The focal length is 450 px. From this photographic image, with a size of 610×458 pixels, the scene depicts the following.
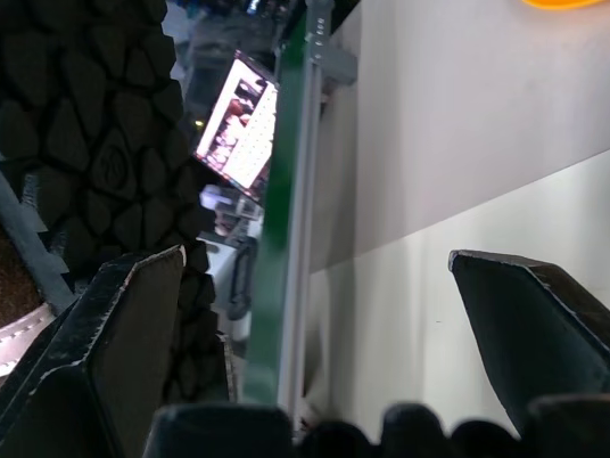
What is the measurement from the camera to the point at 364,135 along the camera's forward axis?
18.04 inches

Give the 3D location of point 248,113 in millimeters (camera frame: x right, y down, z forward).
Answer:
(-102, -208, 807)

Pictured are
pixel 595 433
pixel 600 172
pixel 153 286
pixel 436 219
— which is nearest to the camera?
pixel 595 433

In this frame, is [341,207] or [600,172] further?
[341,207]

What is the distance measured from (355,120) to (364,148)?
1.77 inches

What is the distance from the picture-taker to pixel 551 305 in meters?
0.07

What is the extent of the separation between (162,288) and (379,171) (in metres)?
0.35

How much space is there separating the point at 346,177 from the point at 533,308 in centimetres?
39.7

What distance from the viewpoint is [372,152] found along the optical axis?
43.9 cm

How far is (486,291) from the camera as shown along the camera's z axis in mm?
91

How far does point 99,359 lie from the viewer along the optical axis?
0.06 metres

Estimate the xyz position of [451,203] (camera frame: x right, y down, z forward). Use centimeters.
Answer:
(10.5, -1.8, 32.8)

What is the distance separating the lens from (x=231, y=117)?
0.82 m

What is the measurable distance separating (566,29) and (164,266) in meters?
0.28

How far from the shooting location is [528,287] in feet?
0.25

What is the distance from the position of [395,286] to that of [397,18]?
272mm

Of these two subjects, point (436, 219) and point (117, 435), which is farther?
point (436, 219)

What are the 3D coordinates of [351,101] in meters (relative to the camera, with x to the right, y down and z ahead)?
(0.050, -0.139, 0.496)

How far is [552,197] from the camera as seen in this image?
0.840 ft

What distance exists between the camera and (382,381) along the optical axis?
347mm

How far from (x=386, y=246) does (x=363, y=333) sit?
0.08m

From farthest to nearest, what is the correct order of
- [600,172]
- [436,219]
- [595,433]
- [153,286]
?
[436,219] > [600,172] > [153,286] > [595,433]
